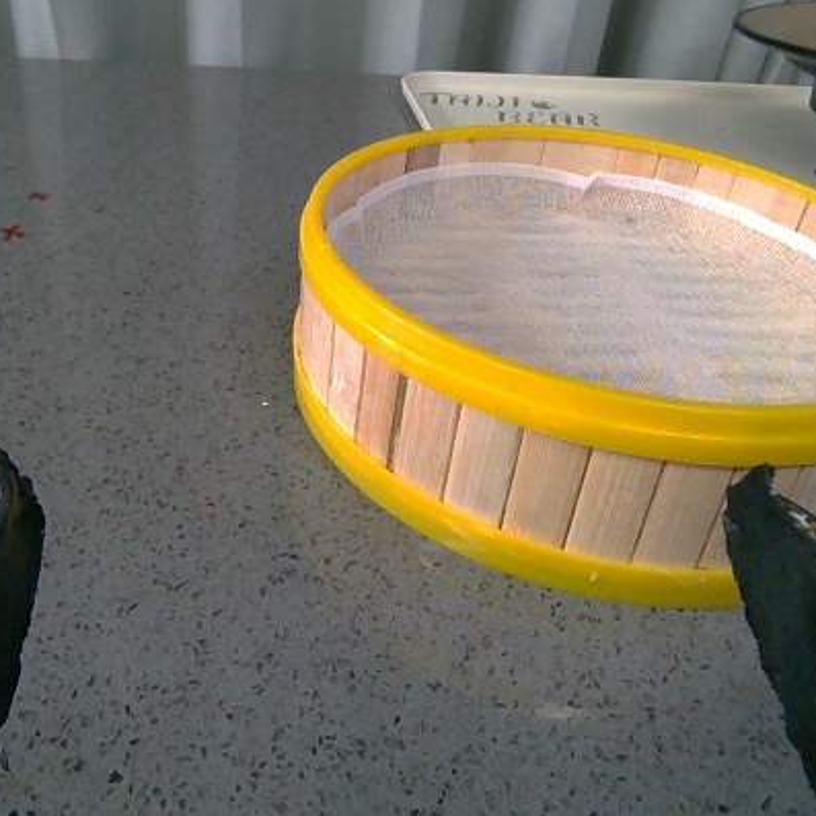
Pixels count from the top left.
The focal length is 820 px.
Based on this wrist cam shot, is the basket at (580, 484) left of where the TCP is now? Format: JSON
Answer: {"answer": false}
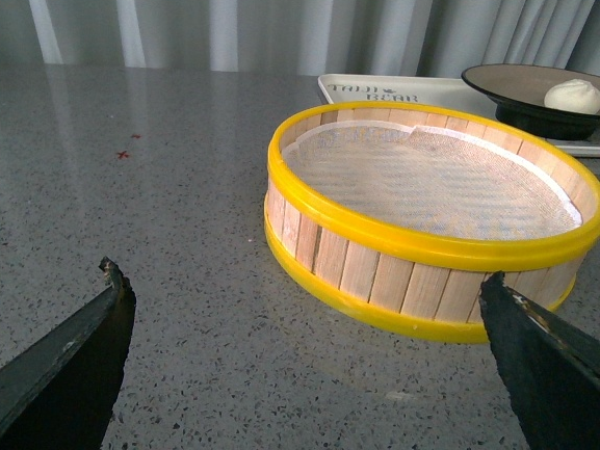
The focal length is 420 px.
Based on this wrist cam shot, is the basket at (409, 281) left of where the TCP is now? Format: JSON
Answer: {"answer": false}
